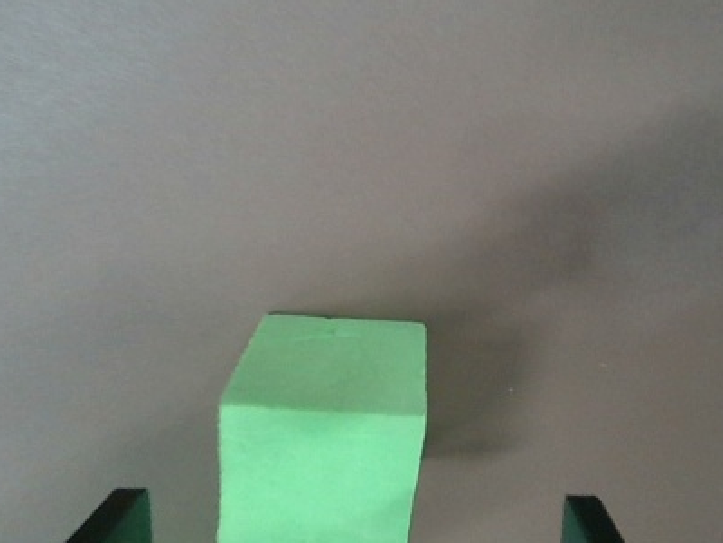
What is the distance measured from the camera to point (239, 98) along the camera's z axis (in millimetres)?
226

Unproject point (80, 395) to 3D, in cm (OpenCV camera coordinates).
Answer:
(-10.7, 4.7, 27.5)

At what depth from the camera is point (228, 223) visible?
0.24 m

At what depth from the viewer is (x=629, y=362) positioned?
0.25m

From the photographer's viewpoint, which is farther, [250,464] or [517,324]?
[517,324]

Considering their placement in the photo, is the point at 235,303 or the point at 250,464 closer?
the point at 250,464

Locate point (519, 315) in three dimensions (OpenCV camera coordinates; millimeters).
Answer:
(56, 16, 247)

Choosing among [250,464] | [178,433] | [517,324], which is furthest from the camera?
[178,433]

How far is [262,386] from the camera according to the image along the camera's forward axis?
20.6cm

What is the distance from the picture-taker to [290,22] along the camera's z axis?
0.22 m

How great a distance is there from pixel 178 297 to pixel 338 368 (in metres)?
0.07

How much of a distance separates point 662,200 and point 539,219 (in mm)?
41

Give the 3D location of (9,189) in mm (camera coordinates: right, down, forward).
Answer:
(-120, -28, 245)

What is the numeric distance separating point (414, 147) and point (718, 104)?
0.10 meters

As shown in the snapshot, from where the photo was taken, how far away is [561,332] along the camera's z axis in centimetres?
24.7

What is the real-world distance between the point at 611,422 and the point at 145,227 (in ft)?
0.60

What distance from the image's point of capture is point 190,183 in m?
0.24

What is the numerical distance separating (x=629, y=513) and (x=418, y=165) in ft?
0.54

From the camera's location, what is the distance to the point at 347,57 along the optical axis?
8.60 inches

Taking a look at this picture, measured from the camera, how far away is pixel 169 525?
29.5 centimetres

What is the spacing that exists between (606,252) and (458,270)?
5.1 cm

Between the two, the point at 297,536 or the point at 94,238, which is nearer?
the point at 297,536

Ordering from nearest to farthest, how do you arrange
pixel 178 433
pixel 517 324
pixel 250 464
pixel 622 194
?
pixel 250 464
pixel 622 194
pixel 517 324
pixel 178 433
